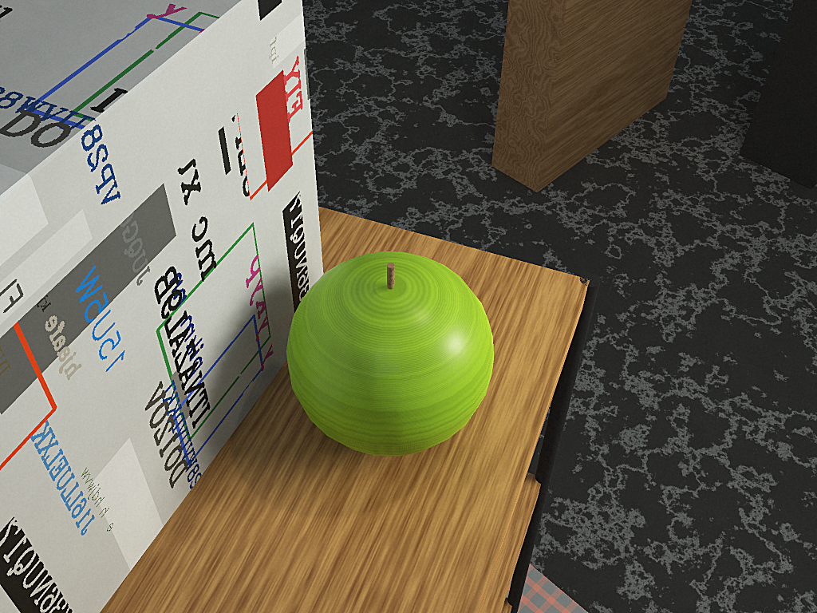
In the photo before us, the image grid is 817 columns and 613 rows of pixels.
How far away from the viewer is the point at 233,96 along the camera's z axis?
0.261m

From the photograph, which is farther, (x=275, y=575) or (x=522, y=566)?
(x=522, y=566)

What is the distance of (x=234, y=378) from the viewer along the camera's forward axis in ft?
1.064

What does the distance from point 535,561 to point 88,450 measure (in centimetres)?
129.6

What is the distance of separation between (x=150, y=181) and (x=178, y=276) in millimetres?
38

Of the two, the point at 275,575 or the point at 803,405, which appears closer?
the point at 275,575

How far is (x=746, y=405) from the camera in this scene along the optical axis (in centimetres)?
168.0

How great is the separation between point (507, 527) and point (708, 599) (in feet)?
4.077

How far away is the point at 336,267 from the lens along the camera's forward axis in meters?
0.317

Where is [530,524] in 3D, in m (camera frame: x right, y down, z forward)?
(0.077, 0.137, 0.555)

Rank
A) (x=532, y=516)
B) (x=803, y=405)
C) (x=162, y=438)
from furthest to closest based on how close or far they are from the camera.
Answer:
(x=803, y=405) → (x=532, y=516) → (x=162, y=438)

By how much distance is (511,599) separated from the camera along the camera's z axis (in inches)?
25.02

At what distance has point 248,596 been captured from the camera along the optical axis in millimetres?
296

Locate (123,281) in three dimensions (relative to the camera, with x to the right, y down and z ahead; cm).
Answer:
(-7.8, -0.7, 24.1)

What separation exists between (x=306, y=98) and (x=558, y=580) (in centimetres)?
127.3

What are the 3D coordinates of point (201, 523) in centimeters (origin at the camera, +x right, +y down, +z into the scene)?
(-7.4, 7.7, 31.4)

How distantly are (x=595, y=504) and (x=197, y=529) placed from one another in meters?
1.308

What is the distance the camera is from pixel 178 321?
0.901 ft

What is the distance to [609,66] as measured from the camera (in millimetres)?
2021

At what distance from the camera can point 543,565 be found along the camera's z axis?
1451mm

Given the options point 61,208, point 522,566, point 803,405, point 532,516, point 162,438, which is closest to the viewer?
point 61,208

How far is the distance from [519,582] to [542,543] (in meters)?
0.902
